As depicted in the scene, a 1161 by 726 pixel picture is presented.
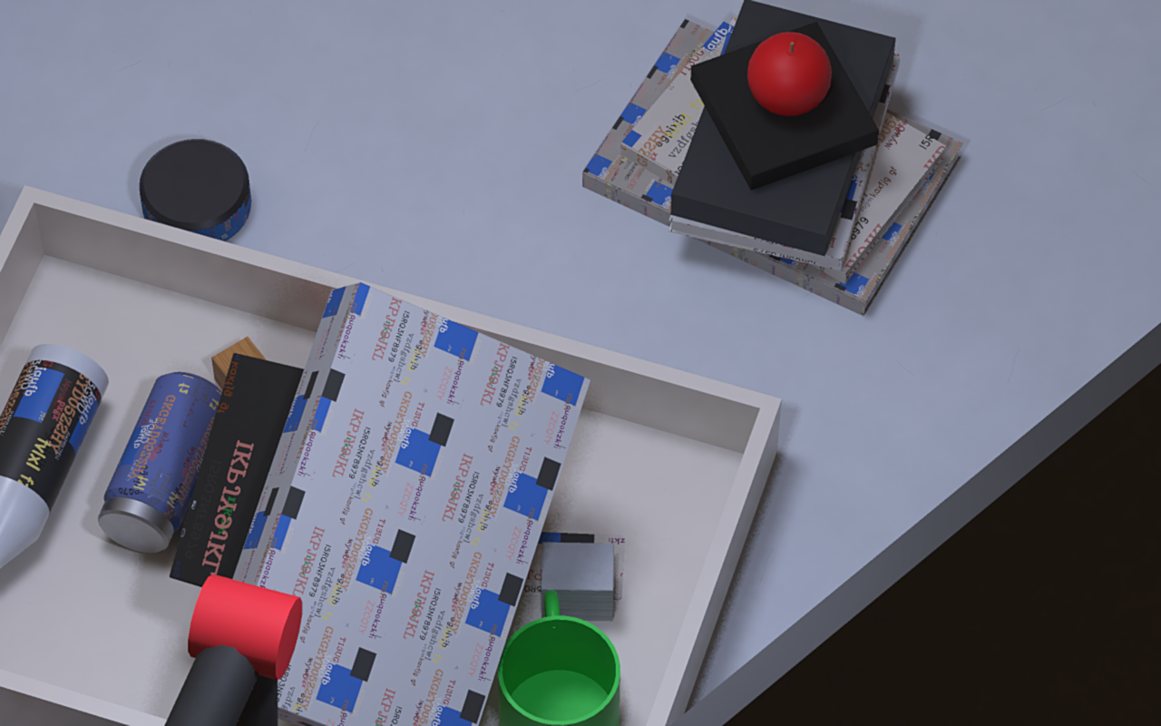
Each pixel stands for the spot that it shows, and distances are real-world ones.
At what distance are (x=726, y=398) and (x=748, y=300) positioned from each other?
0.506 feet

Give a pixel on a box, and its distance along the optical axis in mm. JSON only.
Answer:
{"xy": [775, 135], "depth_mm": 3115}

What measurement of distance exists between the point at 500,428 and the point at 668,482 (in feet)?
0.766

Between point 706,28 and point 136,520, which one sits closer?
point 136,520

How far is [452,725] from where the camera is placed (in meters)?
2.847

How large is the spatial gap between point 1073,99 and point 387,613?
2.543ft

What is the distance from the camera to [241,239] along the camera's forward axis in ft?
10.466

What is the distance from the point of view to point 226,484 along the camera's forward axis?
2919 millimetres

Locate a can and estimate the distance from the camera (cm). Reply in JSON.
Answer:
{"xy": [197, 189], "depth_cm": 317.2}

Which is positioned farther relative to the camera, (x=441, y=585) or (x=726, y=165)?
(x=726, y=165)

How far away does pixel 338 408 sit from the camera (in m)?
2.830

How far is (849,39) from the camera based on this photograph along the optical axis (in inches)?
125.50

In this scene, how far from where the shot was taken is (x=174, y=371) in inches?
122.97

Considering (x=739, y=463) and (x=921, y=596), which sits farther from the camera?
(x=739, y=463)

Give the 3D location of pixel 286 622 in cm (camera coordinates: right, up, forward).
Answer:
(-18.2, -16.0, 254.4)

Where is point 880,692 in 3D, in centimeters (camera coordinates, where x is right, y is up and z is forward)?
(18.4, -20.2, 252.8)

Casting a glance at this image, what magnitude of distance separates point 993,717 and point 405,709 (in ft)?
1.332

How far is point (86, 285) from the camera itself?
3164mm

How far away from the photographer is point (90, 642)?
3.002 m
